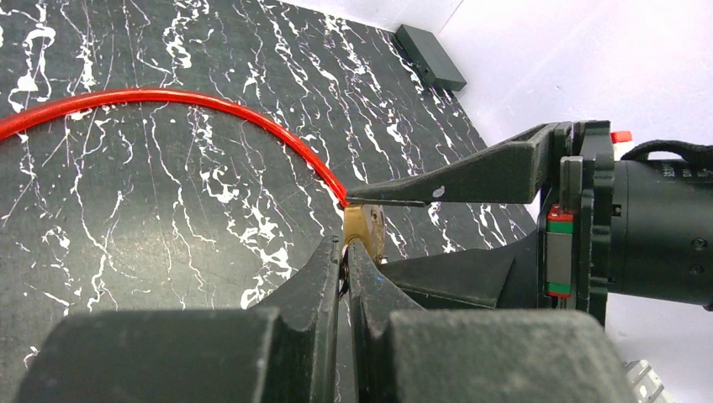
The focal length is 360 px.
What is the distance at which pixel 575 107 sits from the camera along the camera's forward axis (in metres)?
0.611

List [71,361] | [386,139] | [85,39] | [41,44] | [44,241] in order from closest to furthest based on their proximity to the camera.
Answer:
[71,361] < [44,241] < [41,44] < [85,39] < [386,139]

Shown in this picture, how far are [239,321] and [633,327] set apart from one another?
2.428ft

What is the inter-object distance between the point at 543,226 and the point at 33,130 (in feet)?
1.286

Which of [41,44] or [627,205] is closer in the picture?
[627,205]

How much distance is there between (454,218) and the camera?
0.535 m

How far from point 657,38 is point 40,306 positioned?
30.58 inches

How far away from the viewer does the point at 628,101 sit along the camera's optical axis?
55.0cm

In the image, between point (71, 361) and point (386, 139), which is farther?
point (386, 139)

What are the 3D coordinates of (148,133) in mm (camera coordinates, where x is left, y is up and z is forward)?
(202, 72, 362)

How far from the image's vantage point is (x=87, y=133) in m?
0.331

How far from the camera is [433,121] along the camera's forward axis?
0.657 m

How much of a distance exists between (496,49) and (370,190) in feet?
2.295

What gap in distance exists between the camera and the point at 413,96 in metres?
0.670

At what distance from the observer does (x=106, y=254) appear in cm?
28.6

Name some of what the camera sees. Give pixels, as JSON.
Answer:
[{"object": "thin key", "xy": [345, 271]}]

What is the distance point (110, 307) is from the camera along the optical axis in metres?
0.269

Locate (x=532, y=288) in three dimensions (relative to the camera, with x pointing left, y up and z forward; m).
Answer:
(-0.077, -0.035, 0.153)
